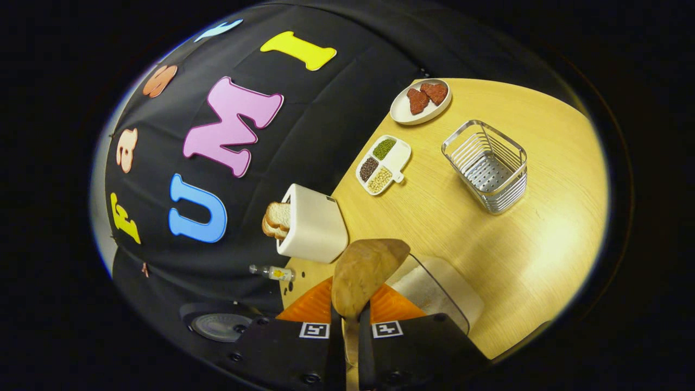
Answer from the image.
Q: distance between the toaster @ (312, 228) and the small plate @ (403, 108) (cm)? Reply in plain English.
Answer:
It's about 46 cm.
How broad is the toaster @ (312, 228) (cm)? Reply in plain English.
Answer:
It's about 16 cm across.
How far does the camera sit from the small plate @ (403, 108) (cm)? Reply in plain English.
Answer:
Close to 44 cm.
